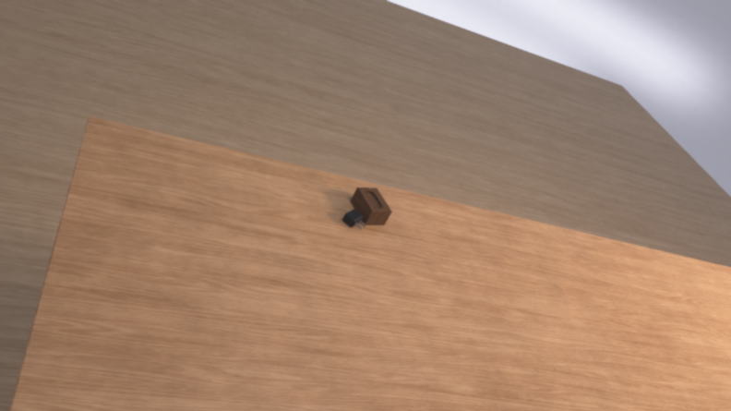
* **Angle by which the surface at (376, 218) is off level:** 90 degrees
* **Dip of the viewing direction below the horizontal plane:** 33 degrees
